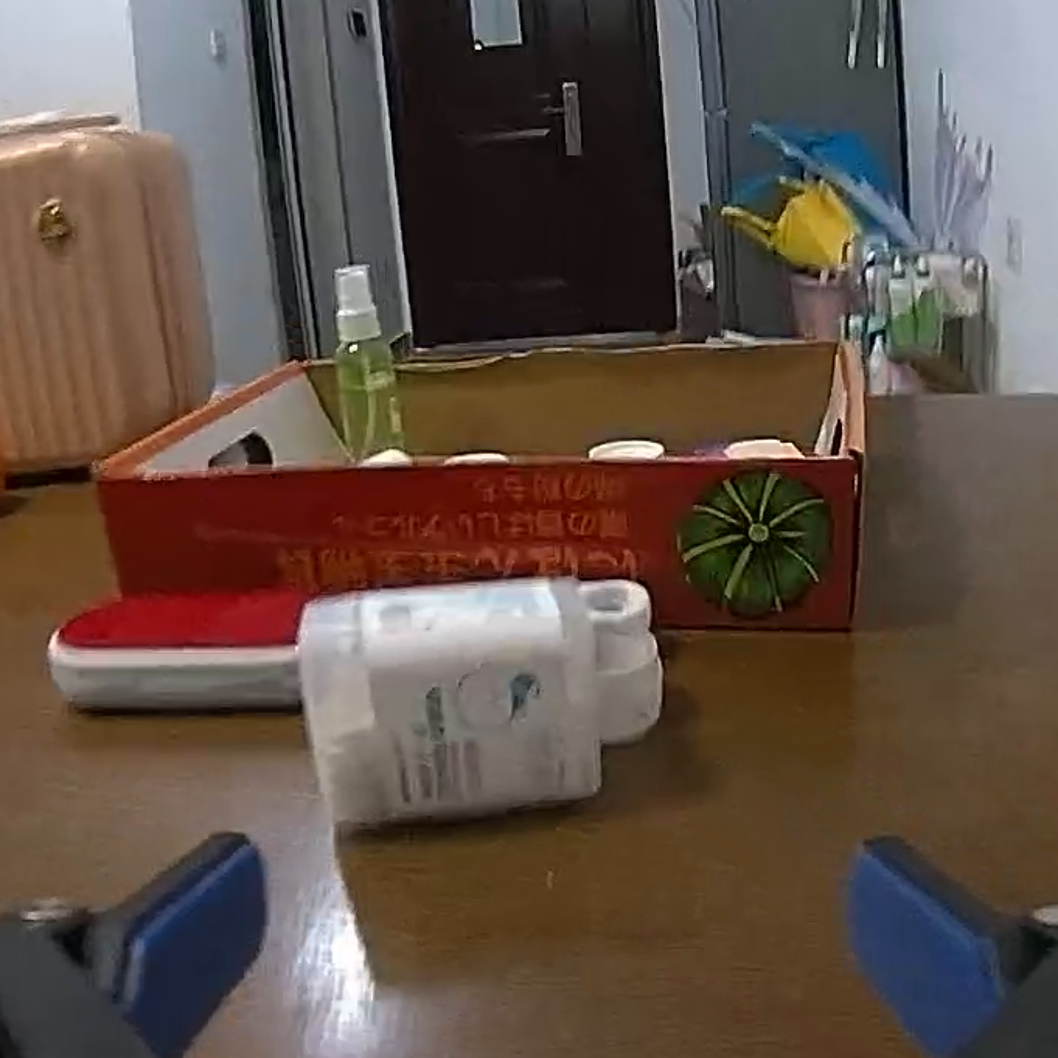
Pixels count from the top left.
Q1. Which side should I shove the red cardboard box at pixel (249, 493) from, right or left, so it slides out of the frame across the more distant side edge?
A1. left

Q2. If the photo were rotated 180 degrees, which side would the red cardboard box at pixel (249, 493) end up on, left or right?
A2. right

